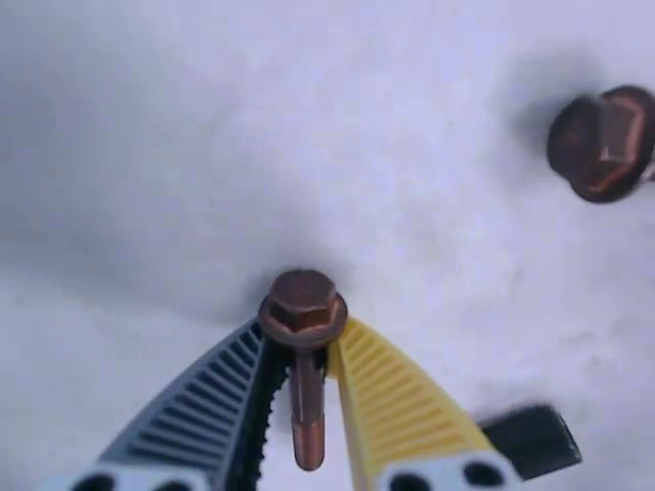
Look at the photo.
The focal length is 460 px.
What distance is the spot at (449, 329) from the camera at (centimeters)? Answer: roughly 12.6 cm
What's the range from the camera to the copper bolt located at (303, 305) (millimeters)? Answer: roughly 105 mm
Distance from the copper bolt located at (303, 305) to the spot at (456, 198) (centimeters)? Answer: roughly 4.2 cm
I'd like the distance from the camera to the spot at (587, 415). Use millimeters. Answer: roughly 147 mm
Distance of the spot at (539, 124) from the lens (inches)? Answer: roughly 3.7 in
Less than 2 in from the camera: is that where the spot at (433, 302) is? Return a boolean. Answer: false
